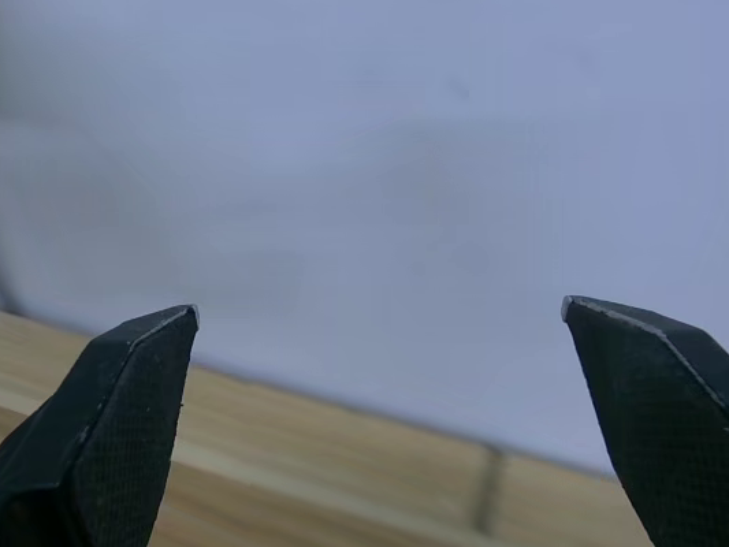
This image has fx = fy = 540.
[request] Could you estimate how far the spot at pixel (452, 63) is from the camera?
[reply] 17.5 centimetres
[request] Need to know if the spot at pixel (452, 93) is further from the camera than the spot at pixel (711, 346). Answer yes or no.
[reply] yes
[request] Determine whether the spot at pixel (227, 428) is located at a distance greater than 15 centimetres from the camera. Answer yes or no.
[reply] yes
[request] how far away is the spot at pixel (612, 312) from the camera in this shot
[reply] 9.3 centimetres
